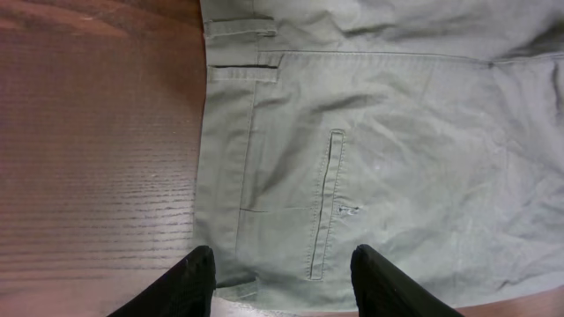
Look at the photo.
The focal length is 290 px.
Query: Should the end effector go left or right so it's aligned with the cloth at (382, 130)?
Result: Right
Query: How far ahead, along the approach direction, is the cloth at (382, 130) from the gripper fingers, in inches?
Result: Approx. 6.8 in
